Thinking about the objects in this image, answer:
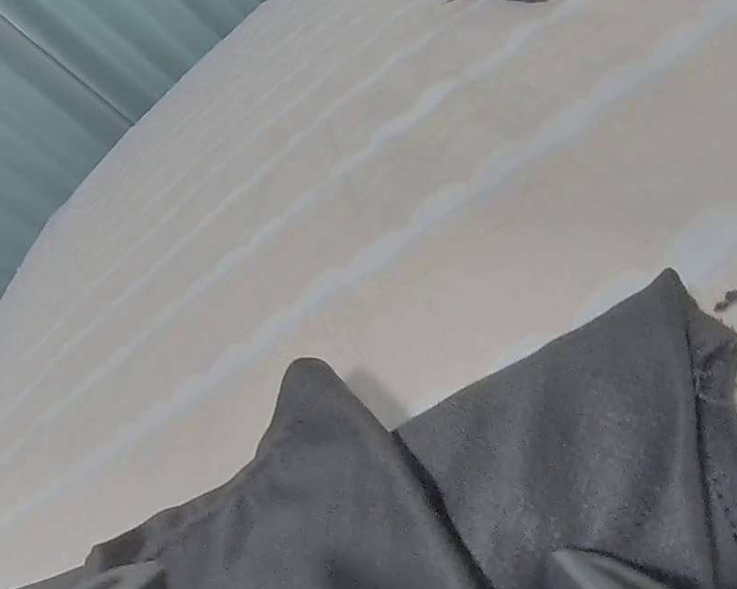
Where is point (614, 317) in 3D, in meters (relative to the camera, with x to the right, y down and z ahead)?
(0.052, 0.004, 0.094)

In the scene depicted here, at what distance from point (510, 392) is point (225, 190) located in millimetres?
287

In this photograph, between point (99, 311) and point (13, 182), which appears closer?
point (99, 311)

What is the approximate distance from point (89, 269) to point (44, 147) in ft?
4.659

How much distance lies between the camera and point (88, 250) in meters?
0.560

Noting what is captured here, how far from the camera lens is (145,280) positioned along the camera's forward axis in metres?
0.336

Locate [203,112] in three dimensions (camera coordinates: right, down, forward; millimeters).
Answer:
(-216, -244, 587)

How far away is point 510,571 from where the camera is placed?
8.4cm

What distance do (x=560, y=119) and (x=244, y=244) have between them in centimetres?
17.3

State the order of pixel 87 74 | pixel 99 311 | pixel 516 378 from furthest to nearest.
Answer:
pixel 87 74
pixel 99 311
pixel 516 378

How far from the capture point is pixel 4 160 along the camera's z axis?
4.831 ft

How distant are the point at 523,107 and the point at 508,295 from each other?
91mm

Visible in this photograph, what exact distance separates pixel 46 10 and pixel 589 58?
1690 millimetres

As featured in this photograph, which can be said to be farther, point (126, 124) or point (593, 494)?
point (126, 124)

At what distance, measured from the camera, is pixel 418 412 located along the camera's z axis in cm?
12.9

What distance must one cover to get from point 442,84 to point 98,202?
2.405 feet

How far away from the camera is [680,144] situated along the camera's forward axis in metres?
0.126

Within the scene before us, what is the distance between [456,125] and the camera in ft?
0.658

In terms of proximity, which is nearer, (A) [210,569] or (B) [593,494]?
(B) [593,494]

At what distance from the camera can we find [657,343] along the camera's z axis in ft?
0.277

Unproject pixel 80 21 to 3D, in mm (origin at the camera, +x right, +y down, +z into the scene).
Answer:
(-893, -882, 1230)

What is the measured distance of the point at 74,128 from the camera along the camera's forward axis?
57.54 inches

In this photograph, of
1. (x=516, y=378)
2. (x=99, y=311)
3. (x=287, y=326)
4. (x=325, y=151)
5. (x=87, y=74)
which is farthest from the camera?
(x=87, y=74)
